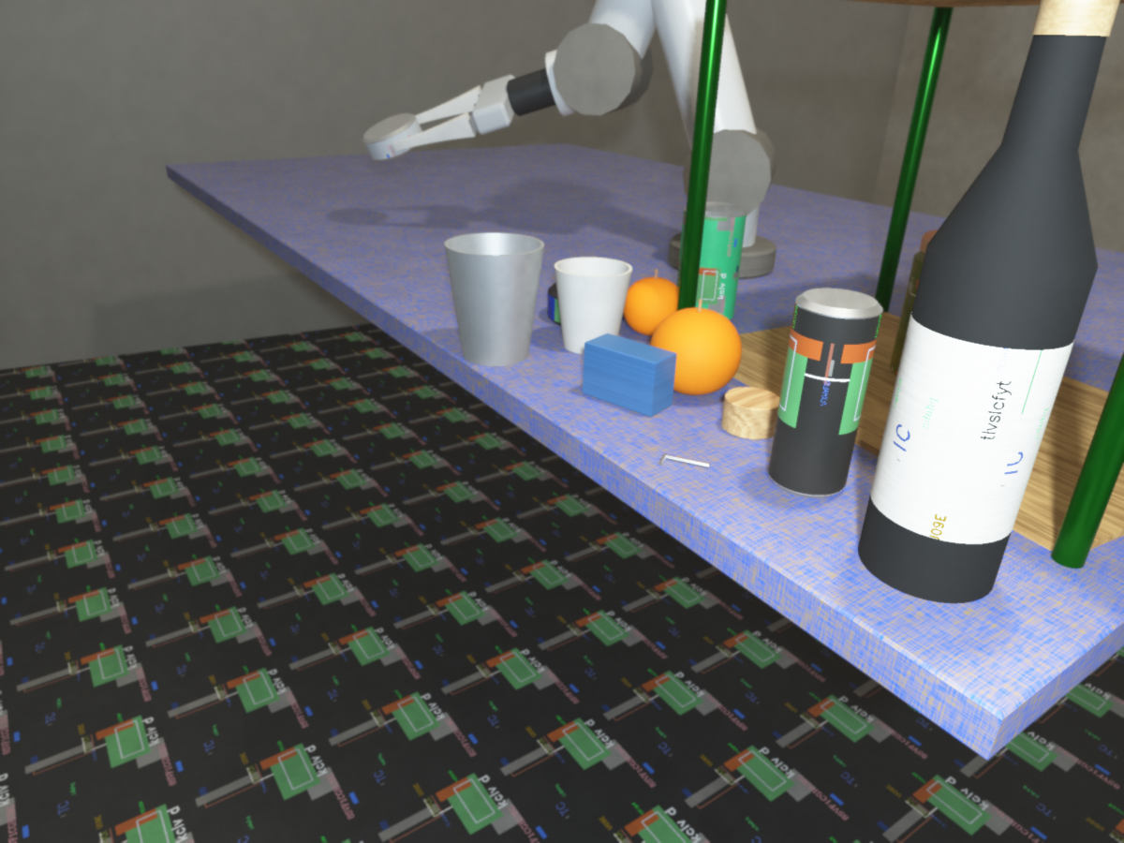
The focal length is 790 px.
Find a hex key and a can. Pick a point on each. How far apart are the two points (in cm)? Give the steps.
Hex key: at (683, 461), depth ≈ 57.6 cm
Can: at (390, 135), depth ≈ 111.7 cm
Offset in the image plane ≈ 54.7 cm
Depth offset = 111.7 - 57.6 = 54.1 cm
Distance = √(offset in the image plane² + depth offset²) = √(54.7² + 54.1²) = 76.9 cm
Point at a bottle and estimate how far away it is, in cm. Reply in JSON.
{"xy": [991, 332], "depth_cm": 37.4}
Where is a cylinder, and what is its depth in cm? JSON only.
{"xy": [750, 412], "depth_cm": 60.5}
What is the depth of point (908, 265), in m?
1.127
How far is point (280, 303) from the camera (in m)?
3.125
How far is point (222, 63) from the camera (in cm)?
271.2
